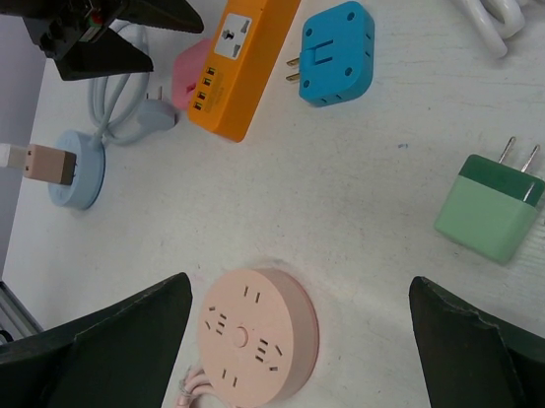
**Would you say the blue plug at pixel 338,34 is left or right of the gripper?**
right

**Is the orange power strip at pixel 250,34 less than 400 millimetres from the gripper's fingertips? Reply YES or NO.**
YES

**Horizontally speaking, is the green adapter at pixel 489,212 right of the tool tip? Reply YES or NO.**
YES

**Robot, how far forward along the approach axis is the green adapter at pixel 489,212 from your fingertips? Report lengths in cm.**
~5.3 centimetres

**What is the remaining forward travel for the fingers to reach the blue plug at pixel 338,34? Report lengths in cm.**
~20.2 centimetres

